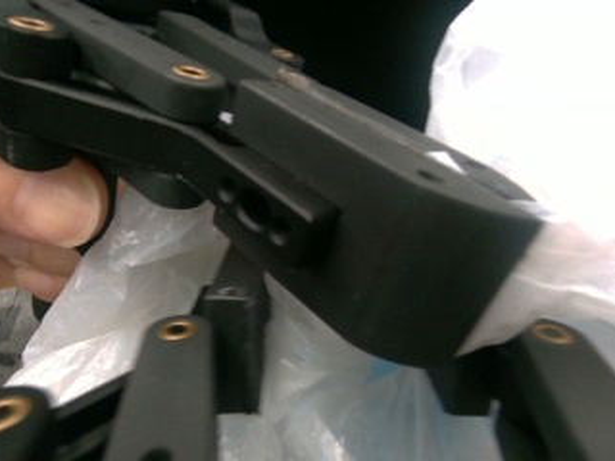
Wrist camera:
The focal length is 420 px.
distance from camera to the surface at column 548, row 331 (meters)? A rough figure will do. Roughly 0.09 meters.
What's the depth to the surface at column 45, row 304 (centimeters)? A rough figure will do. Its depth is about 13 centimeters.
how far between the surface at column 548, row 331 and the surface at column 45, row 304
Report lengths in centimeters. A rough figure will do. 14 centimeters or so.
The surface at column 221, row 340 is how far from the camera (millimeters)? Estimated at 93 millimeters.
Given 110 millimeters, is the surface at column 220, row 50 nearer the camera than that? yes
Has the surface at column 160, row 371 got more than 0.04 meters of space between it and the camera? yes
